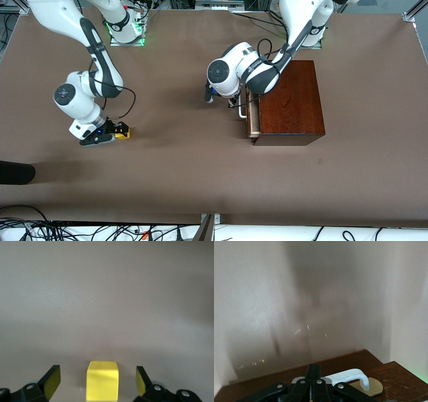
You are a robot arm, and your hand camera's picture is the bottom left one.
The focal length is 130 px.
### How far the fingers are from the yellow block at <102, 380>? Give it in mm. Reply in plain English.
The yellow block at <102, 380> is 41 mm away.

